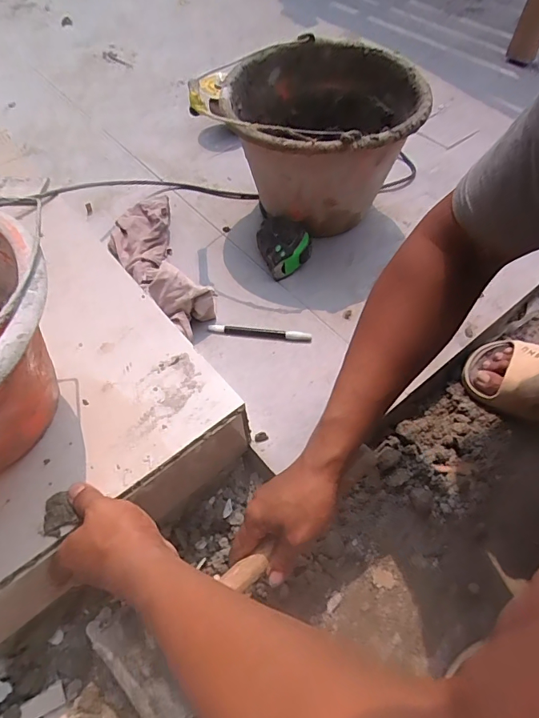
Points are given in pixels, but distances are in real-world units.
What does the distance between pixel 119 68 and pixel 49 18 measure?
32.6cm

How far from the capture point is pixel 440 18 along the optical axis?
1207 millimetres

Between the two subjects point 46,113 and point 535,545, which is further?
point 46,113

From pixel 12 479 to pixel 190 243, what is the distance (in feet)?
1.464

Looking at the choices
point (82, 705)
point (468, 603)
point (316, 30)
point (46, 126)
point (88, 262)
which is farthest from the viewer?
point (316, 30)

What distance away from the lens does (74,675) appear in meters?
0.465

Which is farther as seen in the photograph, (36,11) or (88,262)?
(36,11)

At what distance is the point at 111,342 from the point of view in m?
0.506

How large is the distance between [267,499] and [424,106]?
0.541 meters

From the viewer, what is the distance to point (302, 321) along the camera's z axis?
24.88 inches

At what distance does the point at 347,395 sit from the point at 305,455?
68mm

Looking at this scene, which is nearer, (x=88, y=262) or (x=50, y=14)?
(x=88, y=262)

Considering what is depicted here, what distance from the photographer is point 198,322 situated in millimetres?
632

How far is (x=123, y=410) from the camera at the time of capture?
456mm

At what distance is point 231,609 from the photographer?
0.803 feet

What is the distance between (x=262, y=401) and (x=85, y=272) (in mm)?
274

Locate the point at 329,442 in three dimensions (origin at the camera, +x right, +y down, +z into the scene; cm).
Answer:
(5.4, 7.5, 40.0)

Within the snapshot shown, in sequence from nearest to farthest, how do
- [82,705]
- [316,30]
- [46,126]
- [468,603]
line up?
[82,705] → [468,603] → [46,126] → [316,30]

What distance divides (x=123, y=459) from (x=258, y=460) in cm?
17.2

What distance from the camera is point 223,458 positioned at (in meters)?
0.531

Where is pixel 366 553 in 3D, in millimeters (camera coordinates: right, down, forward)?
(115, 231, 530)

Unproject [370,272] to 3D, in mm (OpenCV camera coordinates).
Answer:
(157, -135, 697)

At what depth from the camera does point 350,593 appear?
510 mm
